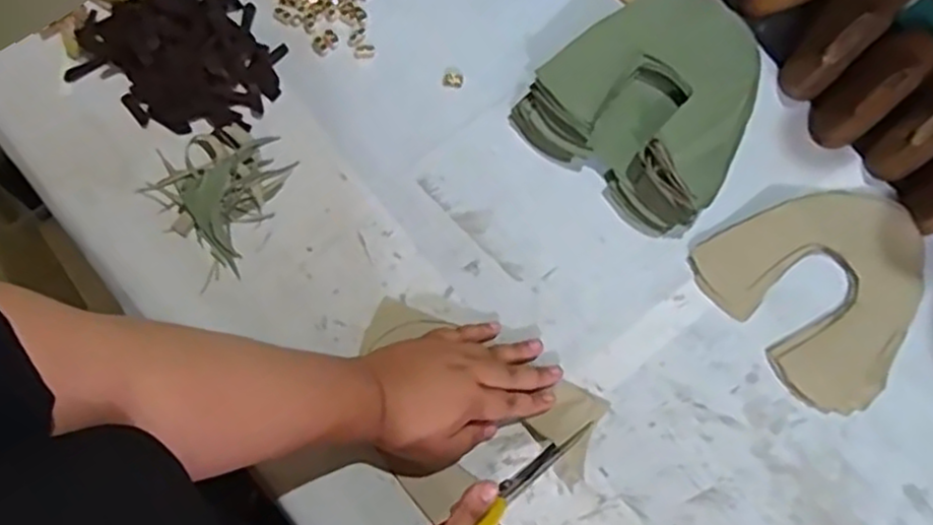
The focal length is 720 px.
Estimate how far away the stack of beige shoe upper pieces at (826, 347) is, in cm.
59.4
